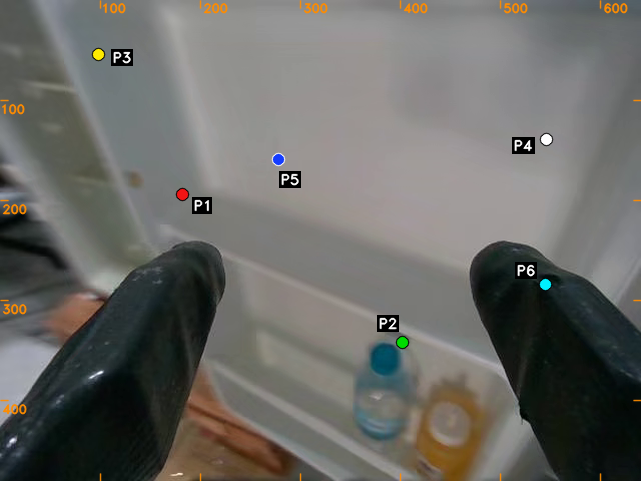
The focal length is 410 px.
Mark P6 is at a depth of 3 inches.
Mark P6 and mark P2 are 15 inches apart.
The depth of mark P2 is 17 inches.
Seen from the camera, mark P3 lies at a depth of 12 inches.
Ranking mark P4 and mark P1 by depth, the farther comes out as mark P1.
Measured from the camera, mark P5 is 14 inches away.
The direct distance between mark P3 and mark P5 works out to 6 inches.
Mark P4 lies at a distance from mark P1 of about 13 inches.
